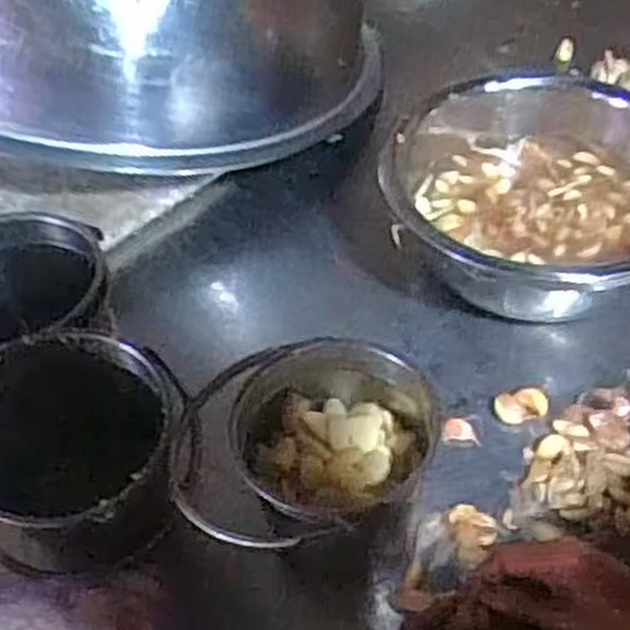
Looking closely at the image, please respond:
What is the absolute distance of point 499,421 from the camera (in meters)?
0.704

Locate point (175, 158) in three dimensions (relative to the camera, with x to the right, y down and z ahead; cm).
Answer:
(-12.4, -14.0, 83.7)

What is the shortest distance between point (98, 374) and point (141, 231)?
29.8cm

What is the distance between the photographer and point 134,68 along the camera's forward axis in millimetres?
804

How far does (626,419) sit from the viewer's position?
691 mm

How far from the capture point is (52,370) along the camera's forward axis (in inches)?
23.80

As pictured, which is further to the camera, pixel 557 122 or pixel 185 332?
pixel 557 122

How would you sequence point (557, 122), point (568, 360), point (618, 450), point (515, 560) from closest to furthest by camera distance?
point (515, 560)
point (618, 450)
point (568, 360)
point (557, 122)

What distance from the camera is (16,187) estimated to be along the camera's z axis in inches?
36.51

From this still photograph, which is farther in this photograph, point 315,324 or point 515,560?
point 315,324

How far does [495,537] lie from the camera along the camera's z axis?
0.636 metres

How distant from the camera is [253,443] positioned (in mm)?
590

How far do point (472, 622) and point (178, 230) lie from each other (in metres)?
0.518

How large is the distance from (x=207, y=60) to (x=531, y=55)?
19.88 inches

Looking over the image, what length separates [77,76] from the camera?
31.36 inches

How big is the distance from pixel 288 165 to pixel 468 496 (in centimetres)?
40.8

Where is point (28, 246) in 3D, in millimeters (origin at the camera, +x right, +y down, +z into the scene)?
(-209, -49, 682)

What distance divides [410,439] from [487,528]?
0.344 feet

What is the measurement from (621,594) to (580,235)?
0.360m

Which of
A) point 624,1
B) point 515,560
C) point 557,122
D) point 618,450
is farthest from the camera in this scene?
point 624,1

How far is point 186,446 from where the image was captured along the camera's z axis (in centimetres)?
58.6

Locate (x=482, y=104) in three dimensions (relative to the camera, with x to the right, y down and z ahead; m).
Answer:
(0.165, -0.205, 0.879)
